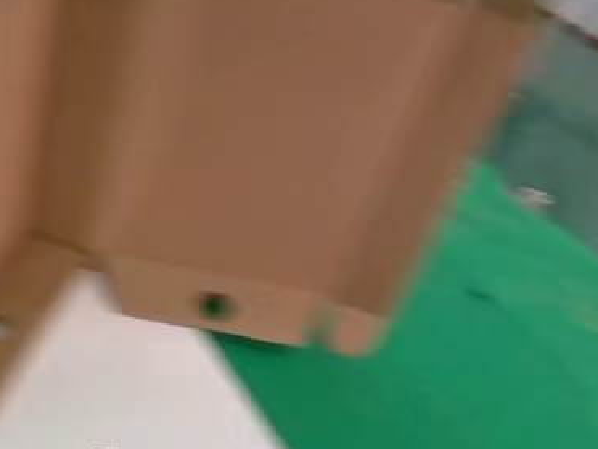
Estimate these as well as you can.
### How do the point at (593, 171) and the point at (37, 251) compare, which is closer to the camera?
The point at (37, 251)

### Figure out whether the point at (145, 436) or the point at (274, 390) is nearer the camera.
The point at (145, 436)

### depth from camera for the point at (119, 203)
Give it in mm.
395 millimetres

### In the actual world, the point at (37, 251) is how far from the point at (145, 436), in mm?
134 millimetres

